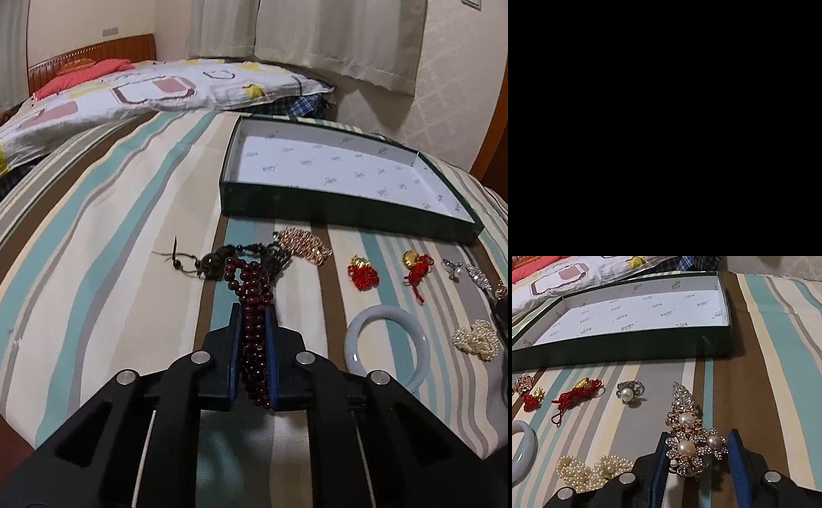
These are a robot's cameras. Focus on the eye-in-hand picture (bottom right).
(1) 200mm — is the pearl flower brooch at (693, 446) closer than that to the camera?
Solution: Yes
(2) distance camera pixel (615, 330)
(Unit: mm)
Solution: 284mm
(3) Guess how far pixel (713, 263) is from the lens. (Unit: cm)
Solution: 96.9cm
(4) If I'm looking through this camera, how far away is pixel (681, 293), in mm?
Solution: 352mm
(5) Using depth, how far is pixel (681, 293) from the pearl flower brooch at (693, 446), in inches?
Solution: 12.3in
